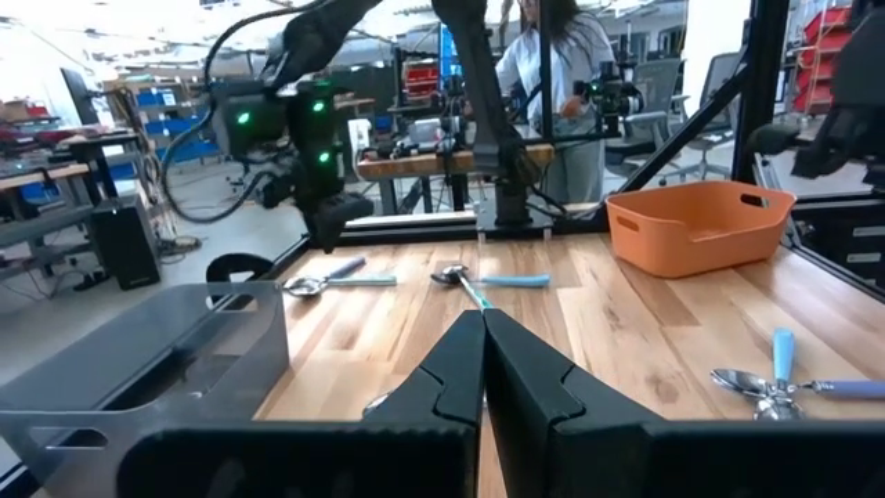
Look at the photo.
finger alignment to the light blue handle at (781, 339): right 28 centimetres and down 15 centimetres
